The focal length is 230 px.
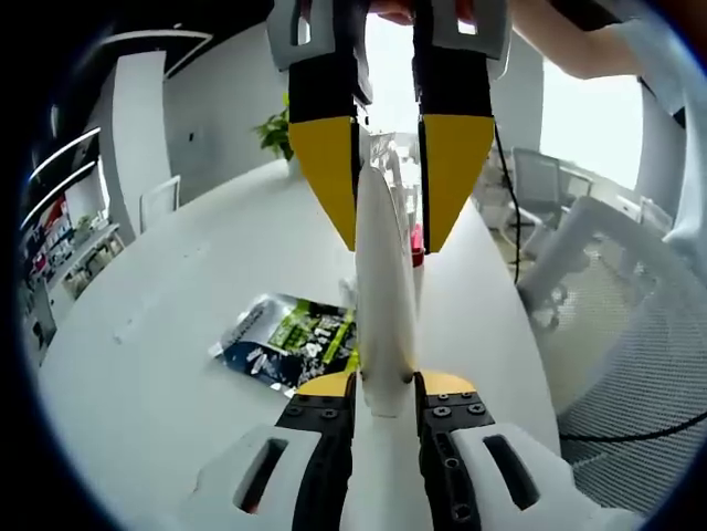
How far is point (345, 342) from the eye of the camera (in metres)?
0.221

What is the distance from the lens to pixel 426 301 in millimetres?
270

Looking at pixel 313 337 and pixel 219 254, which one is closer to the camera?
pixel 313 337

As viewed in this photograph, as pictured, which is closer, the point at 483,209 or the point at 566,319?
the point at 566,319

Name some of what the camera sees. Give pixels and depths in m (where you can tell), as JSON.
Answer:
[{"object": "white round table", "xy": [155, 299]}, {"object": "slim white tube", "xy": [376, 277], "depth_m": 0.066}]

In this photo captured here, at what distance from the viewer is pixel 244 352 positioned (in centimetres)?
20.6

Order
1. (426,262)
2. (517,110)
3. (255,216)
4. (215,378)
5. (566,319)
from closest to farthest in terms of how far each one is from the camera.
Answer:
(215,378)
(566,319)
(426,262)
(255,216)
(517,110)

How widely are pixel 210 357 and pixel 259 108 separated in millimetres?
2473

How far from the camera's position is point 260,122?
1764 millimetres

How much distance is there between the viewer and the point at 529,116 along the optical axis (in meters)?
1.559

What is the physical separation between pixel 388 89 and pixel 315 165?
2.275 metres

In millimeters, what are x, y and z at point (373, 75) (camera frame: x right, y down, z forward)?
(-33, -1787, 1570)

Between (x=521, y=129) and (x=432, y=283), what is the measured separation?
238.5 cm

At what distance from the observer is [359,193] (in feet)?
0.202

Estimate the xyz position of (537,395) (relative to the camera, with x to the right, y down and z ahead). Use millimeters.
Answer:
(149, 114, 158)

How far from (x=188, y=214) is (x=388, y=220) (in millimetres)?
933

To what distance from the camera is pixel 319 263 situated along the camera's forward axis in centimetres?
33.8

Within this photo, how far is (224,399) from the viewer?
162 millimetres
